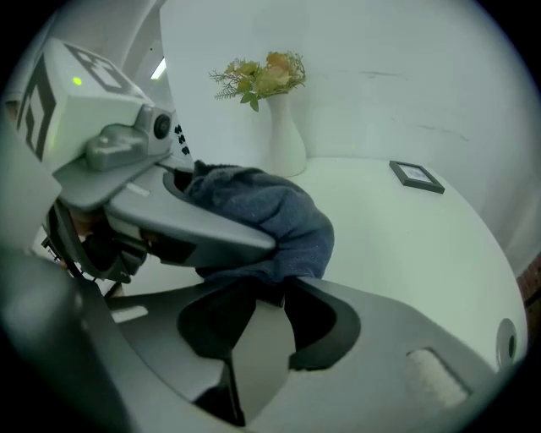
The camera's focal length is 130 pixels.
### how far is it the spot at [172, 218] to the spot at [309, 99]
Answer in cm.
50.6 centimeters

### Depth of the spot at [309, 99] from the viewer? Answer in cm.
33.2 centimeters

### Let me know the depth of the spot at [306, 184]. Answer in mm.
277 millimeters

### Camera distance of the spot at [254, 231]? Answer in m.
0.083 meters

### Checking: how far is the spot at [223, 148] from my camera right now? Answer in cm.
60.1 centimeters

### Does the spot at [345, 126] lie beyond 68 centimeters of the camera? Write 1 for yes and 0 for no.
0

